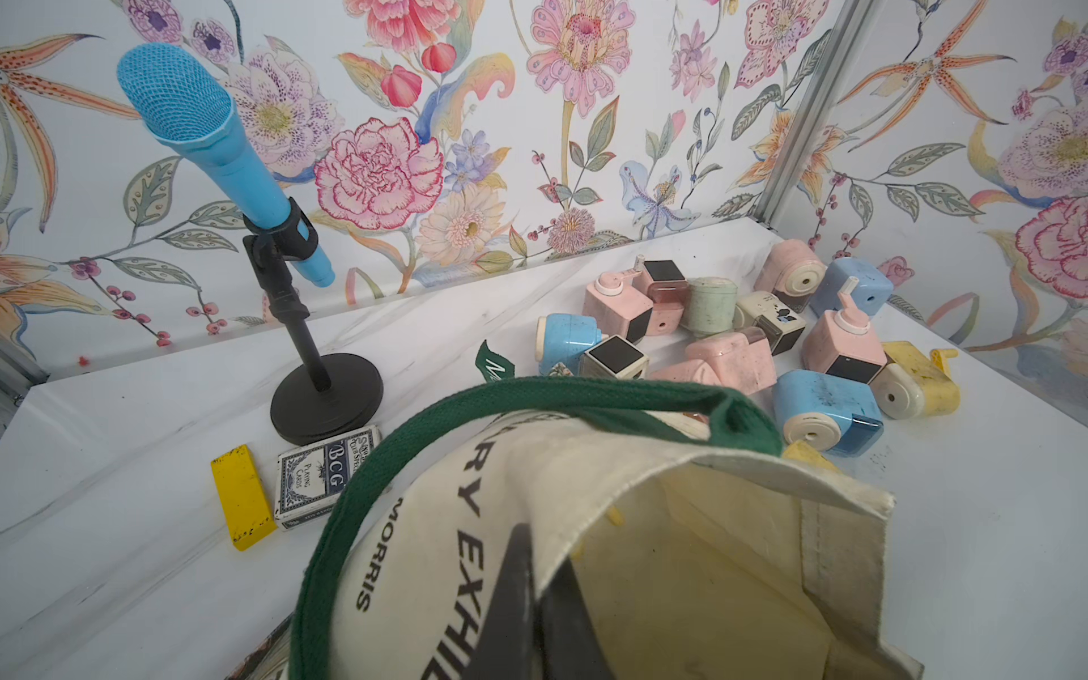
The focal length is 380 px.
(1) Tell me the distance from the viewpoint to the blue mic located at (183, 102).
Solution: 215 mm from the camera.
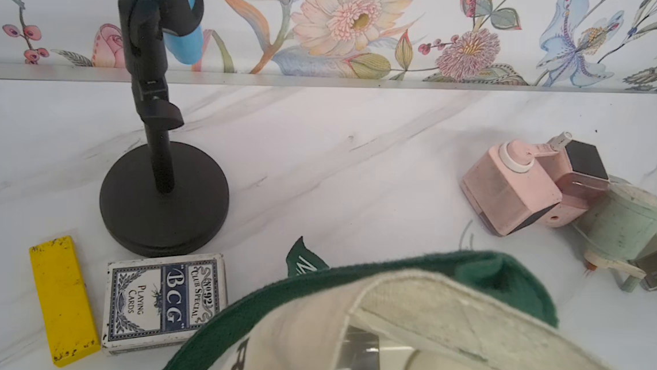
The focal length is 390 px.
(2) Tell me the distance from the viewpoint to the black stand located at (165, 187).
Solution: 337 mm from the camera.
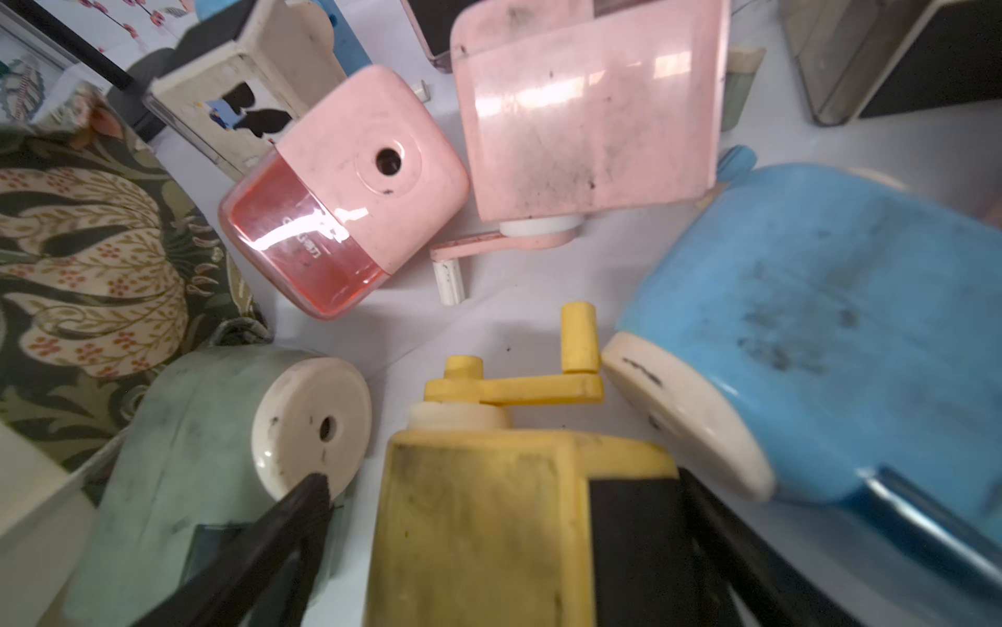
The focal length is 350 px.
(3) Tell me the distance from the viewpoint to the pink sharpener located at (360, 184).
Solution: 115 mm from the camera.
